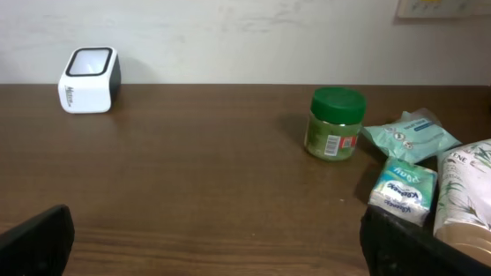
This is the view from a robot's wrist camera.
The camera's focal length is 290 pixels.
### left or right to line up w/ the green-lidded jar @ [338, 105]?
Confirmed: right.

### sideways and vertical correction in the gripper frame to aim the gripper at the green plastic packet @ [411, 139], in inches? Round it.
You'd move 10 inches to the right and 4 inches down.

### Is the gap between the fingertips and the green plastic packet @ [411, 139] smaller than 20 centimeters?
no

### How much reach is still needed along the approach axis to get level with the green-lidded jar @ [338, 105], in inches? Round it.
About 10 inches, forward only.

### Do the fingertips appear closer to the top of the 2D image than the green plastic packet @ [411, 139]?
No.

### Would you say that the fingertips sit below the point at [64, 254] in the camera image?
No.

